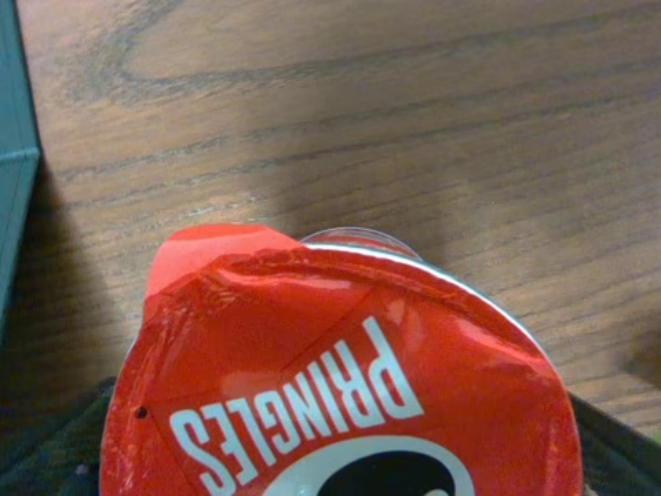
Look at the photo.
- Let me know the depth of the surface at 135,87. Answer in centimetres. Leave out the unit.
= 16.3
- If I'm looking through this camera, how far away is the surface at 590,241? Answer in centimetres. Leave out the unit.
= 15.7
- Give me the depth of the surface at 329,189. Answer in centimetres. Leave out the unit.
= 16.1
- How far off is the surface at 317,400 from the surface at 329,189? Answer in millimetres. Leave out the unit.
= 106
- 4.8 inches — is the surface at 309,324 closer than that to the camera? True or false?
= true
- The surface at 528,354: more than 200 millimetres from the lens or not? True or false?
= false
